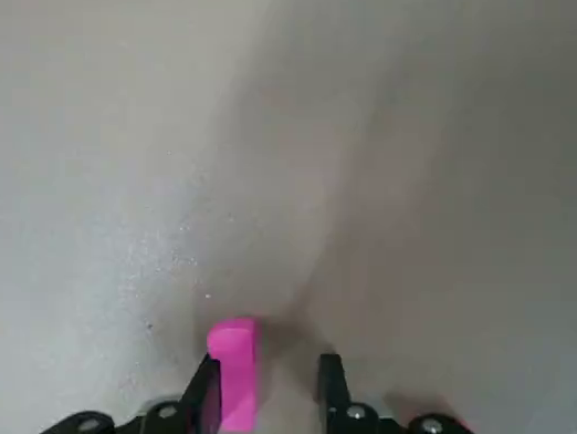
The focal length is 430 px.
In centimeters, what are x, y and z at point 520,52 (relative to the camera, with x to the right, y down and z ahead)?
(7.6, -5.4, 14.1)

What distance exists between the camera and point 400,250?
0.149m

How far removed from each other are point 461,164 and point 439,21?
47 mm

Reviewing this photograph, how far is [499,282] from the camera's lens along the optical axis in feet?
0.487

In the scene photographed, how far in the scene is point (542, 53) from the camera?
14.1cm

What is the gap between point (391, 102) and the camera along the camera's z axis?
14.5 cm

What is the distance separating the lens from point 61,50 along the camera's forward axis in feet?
0.483

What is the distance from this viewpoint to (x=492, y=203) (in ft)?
0.479

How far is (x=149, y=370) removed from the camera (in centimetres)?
15.6

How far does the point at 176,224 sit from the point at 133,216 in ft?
0.051

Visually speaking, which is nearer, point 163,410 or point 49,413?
point 163,410

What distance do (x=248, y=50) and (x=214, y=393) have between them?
0.111m

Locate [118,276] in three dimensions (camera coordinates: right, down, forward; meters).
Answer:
(-0.061, 0.021, 0.153)

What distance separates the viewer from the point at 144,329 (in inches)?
6.09

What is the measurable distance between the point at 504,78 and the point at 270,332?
118mm

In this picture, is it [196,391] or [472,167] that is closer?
[196,391]

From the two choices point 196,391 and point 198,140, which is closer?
point 196,391

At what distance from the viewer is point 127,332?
15.5 cm

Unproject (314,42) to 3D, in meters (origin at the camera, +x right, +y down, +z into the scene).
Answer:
(0.009, -0.058, 0.144)

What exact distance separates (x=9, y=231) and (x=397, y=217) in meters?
0.137

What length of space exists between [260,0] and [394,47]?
4.7 centimetres
